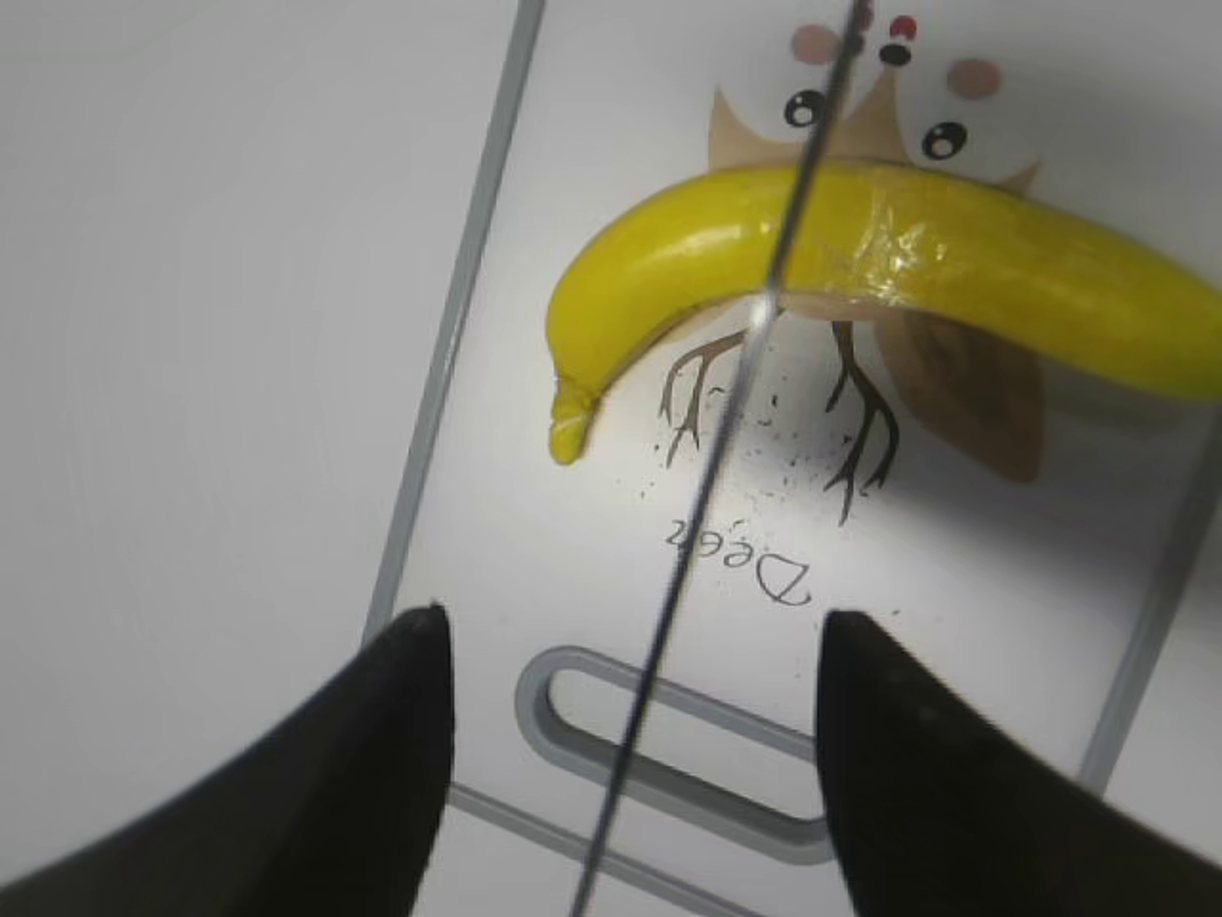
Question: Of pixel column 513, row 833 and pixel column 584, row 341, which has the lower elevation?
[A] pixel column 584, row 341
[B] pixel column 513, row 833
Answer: B

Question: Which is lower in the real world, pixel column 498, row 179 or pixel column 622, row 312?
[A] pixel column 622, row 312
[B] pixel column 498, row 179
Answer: B

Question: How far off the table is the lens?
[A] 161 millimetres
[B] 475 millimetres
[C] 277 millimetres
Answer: C

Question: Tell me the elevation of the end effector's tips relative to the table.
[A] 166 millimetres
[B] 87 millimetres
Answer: A

